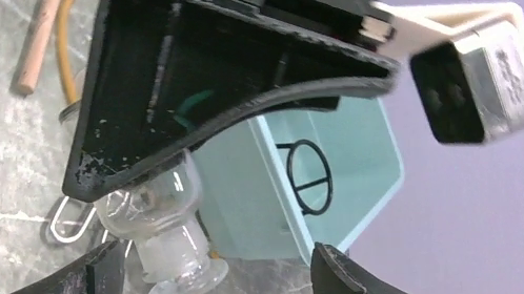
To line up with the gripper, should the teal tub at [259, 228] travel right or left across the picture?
left
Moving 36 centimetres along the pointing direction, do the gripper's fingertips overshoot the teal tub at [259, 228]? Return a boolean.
true
